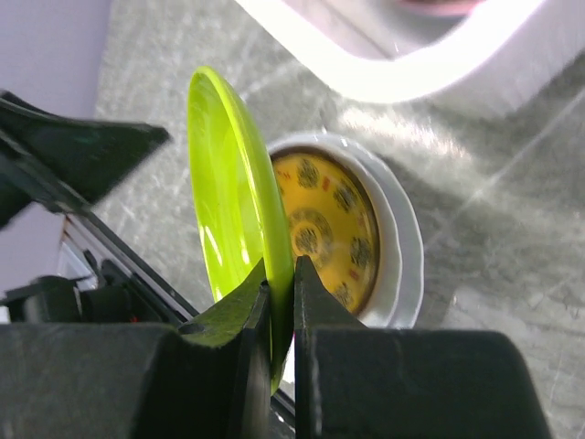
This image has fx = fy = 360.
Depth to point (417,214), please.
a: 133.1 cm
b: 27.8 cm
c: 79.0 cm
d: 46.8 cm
b
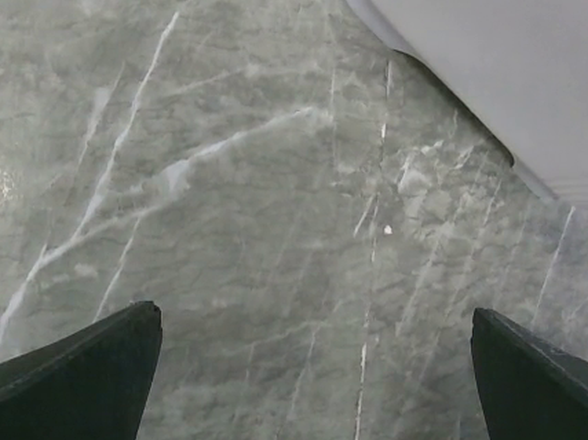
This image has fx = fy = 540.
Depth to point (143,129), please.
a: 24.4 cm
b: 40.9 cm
a
